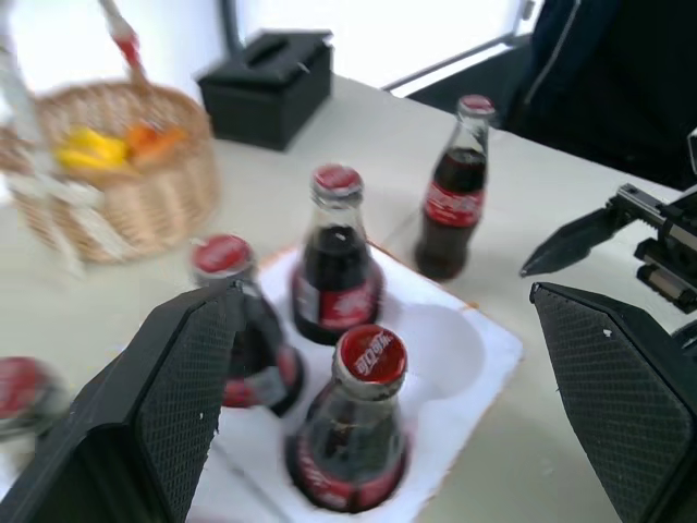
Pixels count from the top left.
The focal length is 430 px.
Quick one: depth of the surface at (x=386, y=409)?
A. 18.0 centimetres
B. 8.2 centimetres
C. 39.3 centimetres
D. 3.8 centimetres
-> A
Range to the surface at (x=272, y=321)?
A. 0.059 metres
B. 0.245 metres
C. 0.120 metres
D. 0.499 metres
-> B
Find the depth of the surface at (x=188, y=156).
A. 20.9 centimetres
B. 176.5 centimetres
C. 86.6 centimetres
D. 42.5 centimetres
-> D
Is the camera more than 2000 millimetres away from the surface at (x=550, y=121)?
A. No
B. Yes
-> A
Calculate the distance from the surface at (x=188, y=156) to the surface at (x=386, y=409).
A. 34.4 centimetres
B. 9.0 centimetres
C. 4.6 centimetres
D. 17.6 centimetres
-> A
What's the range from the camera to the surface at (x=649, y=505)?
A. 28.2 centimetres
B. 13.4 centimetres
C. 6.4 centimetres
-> C
